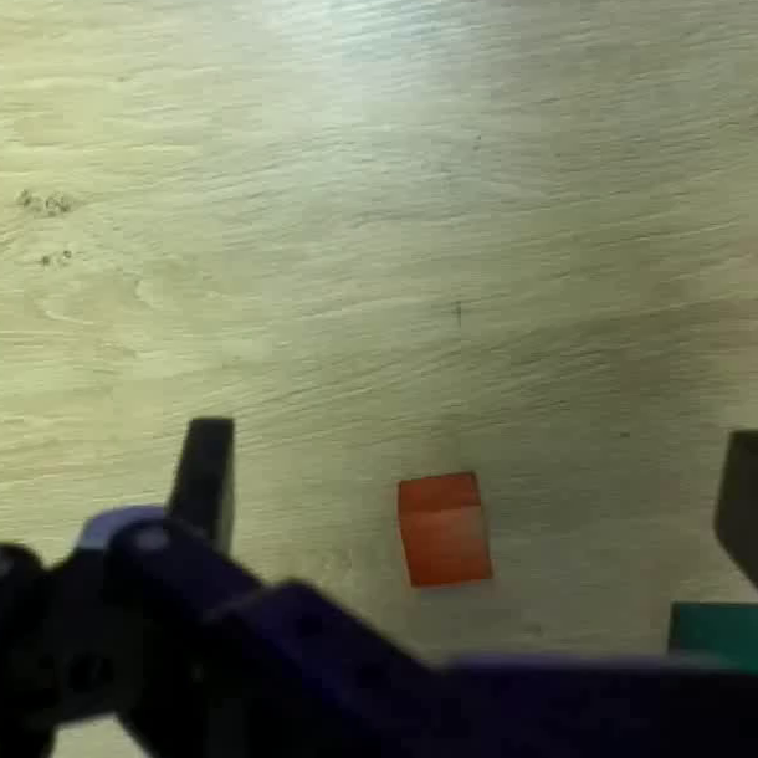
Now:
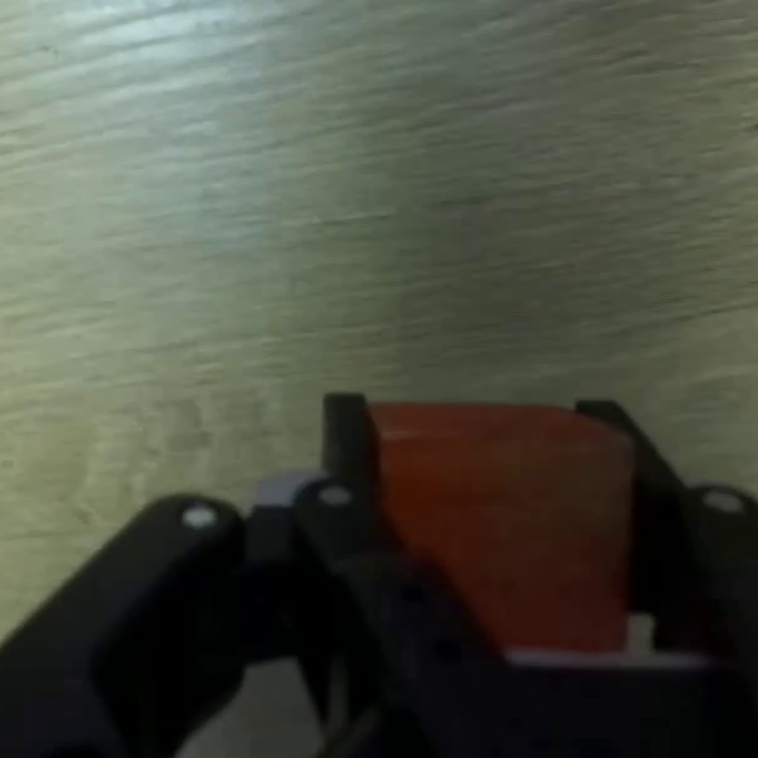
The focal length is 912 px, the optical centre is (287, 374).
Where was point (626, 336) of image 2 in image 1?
[555, 534]
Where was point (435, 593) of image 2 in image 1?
on the gripper
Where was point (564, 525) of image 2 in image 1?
moved
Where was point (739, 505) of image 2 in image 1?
on the gripper
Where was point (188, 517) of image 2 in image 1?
on the gripper
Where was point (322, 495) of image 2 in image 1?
on the gripper
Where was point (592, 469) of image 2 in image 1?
moved
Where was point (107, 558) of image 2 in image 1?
on the gripper
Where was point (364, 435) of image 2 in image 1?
on the gripper
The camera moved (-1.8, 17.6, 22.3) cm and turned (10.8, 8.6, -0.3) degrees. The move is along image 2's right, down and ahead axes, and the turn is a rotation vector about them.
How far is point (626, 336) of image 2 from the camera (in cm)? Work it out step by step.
In image 1: (555, 534)
Lens distortion: small
Corrected for the turn = (555, 534) rotated by (-10.8, -8.6, 0.3) degrees = (420, 712)
Disparity in y = 712 - 336 = 376 px
Pixels from centre = 712 - 374 = 338 px
Depth = (focal length × move down - pixels from centre × move ahead) / disparity = (912 × 17.6 - 338 × 22.3) / 376 = (16051.2 - 7537.4) / 376 = 8513.8 / 376 = 22.6 cm
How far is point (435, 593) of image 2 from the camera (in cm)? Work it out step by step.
In image 1: it moves with the camera, so can't triangulate
Depth ≈ 9.8 cm
